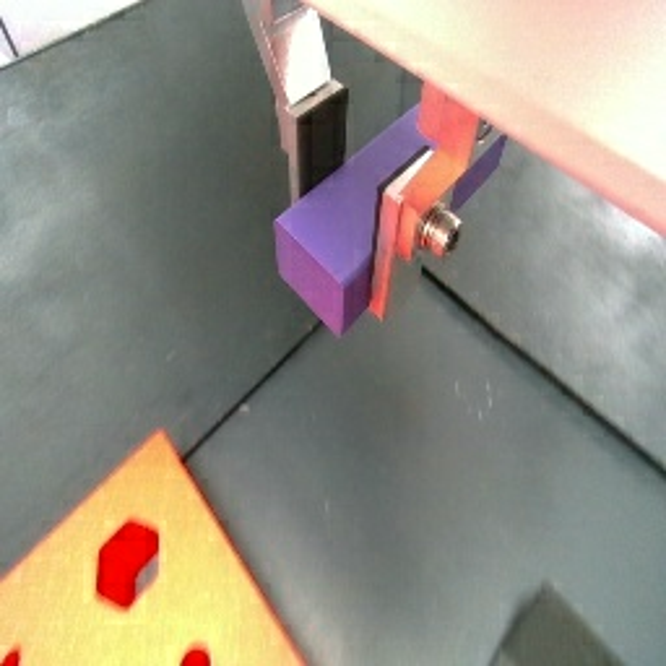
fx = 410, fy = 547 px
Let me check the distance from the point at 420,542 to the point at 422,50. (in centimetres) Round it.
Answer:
24 centimetres or so.
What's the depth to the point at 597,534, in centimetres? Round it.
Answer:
Close to 26 centimetres.
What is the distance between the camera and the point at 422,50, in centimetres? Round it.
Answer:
Somewhere near 7 centimetres.
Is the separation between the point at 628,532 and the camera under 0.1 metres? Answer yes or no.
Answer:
No
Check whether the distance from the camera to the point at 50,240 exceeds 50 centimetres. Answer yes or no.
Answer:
No
